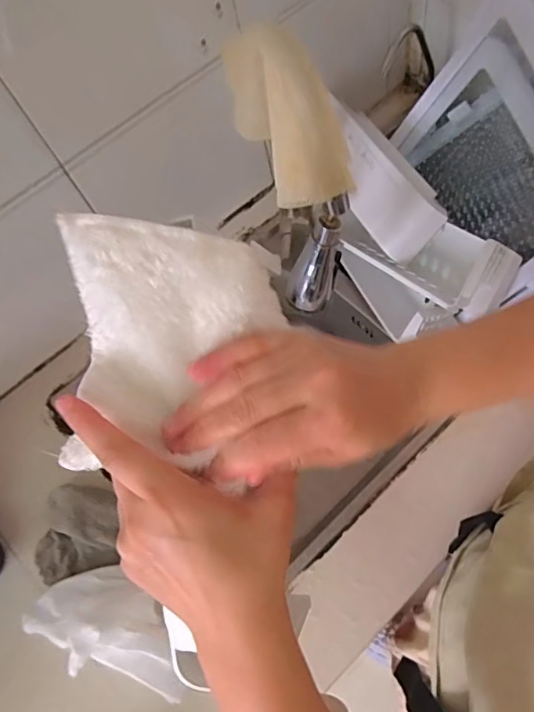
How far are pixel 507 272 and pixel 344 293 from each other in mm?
241

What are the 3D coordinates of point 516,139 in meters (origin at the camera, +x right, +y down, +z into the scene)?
(0.295, -0.249, 0.600)

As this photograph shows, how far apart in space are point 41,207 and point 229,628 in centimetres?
52.0

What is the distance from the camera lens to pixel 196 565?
256 millimetres

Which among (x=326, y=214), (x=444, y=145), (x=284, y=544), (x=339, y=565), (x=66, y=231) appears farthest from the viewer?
(x=444, y=145)

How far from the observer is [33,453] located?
720 millimetres

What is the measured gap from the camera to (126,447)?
10.73 inches

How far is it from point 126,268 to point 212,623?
0.618 ft

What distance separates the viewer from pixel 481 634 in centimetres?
29.7

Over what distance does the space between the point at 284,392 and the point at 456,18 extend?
2.354 feet

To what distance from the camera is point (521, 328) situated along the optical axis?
1.039 feet

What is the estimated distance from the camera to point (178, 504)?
26.2 cm

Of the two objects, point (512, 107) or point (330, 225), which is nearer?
point (330, 225)

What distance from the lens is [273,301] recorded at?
303 millimetres

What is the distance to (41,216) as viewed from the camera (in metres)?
0.63

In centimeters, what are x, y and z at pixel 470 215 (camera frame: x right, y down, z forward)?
(26.3, -17.5, 65.1)

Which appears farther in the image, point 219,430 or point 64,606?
point 64,606

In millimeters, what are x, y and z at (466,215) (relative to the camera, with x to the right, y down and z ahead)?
(259, -176, 656)

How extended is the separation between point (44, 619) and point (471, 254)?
25.28 inches

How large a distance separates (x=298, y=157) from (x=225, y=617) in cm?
35.6

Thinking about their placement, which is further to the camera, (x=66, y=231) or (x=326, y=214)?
(x=326, y=214)

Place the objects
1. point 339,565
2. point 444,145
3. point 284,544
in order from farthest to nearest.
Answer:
point 444,145 > point 339,565 > point 284,544

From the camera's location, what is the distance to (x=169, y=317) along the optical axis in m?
0.30
